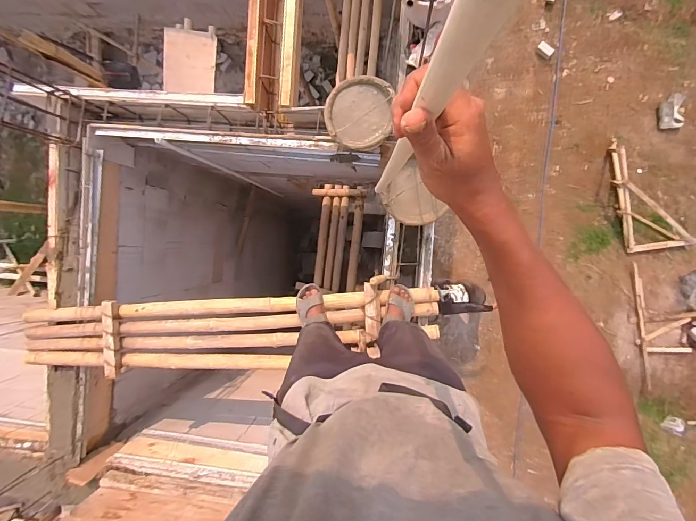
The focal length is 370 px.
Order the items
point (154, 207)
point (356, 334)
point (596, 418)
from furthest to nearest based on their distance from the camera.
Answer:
point (154, 207) → point (356, 334) → point (596, 418)

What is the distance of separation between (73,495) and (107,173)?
149.0 centimetres

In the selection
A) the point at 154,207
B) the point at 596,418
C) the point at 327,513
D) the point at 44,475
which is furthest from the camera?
the point at 154,207

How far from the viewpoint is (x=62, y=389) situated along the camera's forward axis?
61.53 inches

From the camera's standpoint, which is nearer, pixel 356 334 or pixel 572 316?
pixel 572 316

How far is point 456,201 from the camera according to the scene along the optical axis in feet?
0.984

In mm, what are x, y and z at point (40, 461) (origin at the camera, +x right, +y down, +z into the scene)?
(-1358, 889, 1625)

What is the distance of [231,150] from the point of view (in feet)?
5.413

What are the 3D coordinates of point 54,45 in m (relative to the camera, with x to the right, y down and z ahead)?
(-1.566, -1.144, 1.963)

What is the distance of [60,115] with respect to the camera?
58.24 inches

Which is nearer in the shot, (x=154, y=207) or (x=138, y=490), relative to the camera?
(x=138, y=490)

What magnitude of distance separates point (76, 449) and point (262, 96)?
169.3cm

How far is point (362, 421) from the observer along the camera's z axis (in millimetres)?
402

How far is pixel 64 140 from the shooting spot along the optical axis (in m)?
1.526

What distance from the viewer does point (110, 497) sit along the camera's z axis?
145.9cm

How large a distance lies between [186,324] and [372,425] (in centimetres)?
126.9

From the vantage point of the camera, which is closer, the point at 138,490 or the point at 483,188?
the point at 483,188

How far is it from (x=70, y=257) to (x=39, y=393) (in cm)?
116.1

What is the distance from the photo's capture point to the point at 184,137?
149.5 cm

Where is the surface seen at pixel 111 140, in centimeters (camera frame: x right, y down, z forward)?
(-105.9, -54.0, 164.9)

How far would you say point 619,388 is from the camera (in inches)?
12.21

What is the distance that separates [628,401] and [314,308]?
1.131 metres

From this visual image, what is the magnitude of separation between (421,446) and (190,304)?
51.22 inches
